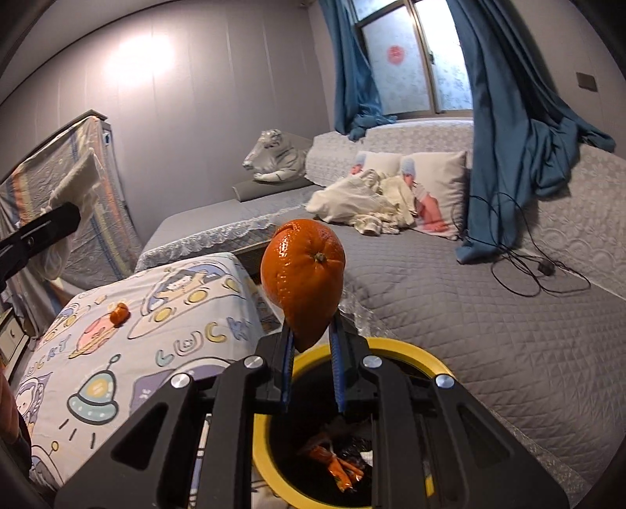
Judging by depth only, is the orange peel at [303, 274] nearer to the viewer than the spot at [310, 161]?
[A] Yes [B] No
A
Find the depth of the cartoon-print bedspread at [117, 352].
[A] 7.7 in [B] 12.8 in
B
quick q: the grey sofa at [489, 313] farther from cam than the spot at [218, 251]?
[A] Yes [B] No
B
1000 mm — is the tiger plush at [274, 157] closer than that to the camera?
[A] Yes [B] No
B
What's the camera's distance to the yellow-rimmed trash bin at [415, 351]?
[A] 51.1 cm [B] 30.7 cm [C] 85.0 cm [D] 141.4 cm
B
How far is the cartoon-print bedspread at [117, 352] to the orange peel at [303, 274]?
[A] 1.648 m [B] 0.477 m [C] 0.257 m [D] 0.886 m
B
